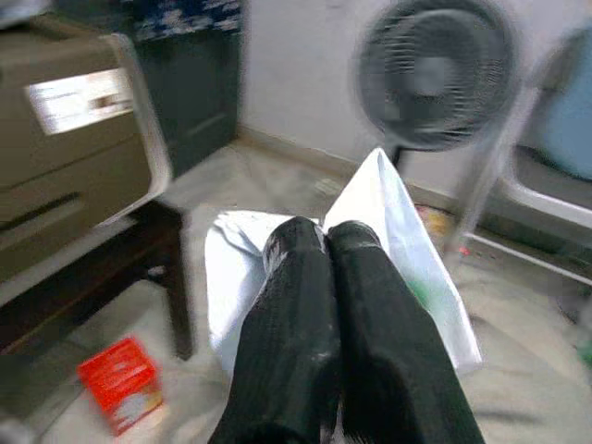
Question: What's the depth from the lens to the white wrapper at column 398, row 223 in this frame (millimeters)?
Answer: Maybe 122 millimeters.

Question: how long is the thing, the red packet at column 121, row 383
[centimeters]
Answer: Looks like 16.3 centimeters.

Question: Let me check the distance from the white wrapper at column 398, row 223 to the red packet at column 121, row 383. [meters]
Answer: Estimated: 0.758 meters.

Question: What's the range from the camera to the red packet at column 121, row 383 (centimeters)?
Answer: That's 71.1 centimeters.

